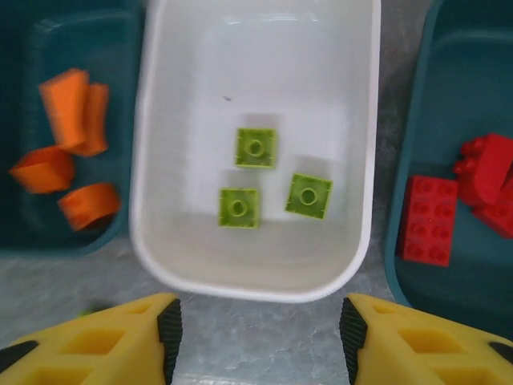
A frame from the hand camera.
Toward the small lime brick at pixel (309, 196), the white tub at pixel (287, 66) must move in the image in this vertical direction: down.
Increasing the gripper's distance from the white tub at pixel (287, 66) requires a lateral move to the left.
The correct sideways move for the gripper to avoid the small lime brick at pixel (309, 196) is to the left.
